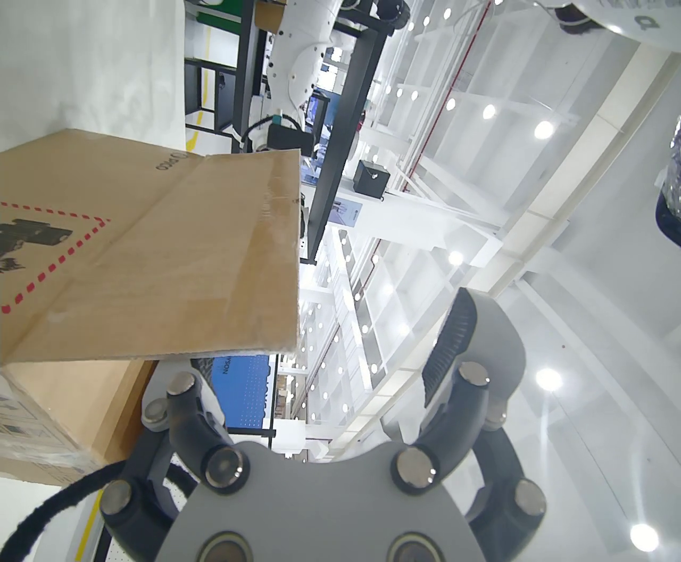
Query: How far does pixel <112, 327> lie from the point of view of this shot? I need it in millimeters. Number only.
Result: 114
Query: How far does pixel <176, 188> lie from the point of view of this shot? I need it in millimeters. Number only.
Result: 212
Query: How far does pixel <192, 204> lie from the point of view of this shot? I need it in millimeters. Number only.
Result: 195
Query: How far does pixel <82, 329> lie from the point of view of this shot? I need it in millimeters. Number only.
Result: 111
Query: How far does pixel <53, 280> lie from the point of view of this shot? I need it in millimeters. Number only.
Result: 125
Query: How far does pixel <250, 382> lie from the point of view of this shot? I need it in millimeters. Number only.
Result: 2489
